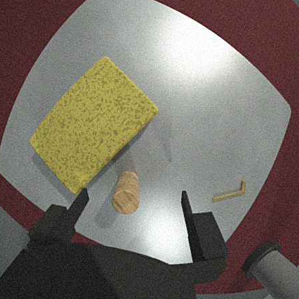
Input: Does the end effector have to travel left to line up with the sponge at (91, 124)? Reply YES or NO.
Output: YES
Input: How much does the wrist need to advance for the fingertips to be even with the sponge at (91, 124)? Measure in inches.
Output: 0.3in forward.
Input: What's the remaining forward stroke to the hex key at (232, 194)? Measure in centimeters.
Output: About 3.2cm, forward only.
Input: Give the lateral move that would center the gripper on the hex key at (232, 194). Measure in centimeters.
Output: About 11.4cm right.
